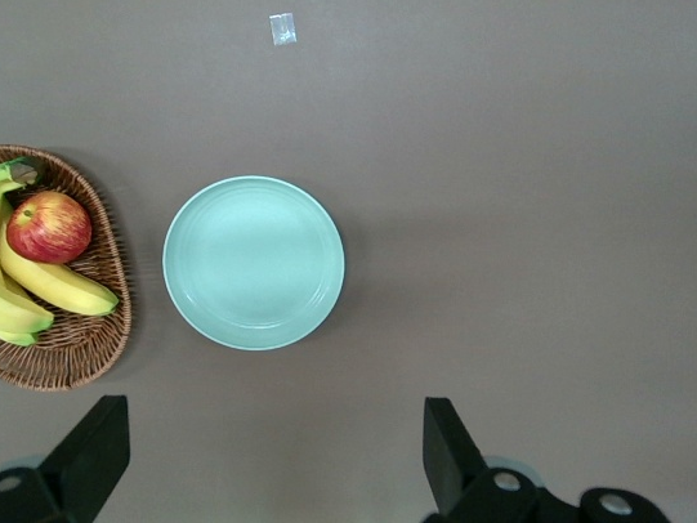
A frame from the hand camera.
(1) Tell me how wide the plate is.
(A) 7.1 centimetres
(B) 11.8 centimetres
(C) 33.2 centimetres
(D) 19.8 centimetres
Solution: D
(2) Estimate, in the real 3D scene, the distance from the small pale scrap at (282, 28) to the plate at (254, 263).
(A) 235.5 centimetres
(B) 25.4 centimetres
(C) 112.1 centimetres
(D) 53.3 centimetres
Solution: B
